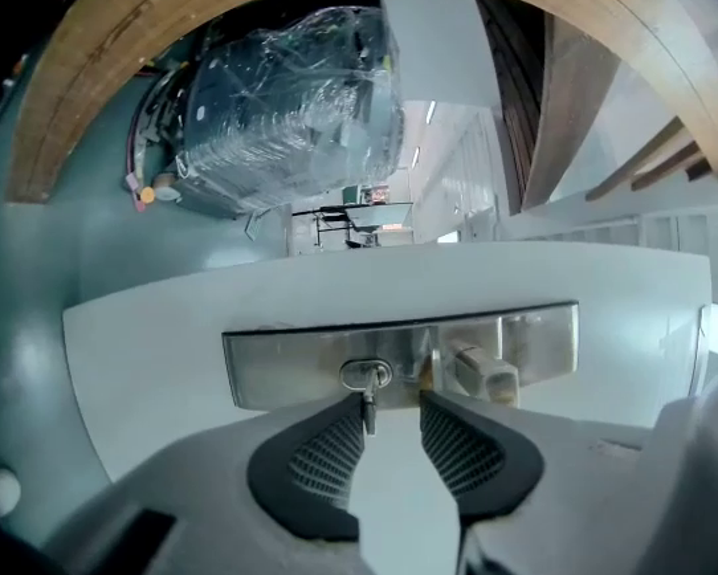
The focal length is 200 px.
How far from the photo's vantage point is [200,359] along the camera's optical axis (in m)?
0.131

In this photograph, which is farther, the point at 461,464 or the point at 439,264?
the point at 439,264

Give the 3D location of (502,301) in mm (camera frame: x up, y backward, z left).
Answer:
(-8, -112, -94)

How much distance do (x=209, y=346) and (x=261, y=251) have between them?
1.830 m

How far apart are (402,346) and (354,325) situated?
32mm

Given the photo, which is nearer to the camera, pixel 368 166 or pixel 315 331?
pixel 315 331

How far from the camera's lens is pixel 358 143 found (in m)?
0.587

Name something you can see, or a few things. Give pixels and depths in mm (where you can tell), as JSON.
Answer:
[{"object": "steel lock plate", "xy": [400, 354], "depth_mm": 118}, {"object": "lock cylinder", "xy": [364, 376]}, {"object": "silver key", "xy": [370, 410]}]

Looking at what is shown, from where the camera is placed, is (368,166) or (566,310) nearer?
(566,310)

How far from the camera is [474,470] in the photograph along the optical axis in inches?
2.22

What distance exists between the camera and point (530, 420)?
51 mm

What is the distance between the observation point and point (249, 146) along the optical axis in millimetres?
537

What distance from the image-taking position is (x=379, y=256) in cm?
12.0

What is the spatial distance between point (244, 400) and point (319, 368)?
0.220ft

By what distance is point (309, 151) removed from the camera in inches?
23.58

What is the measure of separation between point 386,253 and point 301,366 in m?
0.088

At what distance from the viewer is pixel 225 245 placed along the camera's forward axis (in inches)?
48.28

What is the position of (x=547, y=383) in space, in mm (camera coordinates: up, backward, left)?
(-76, -107, -148)
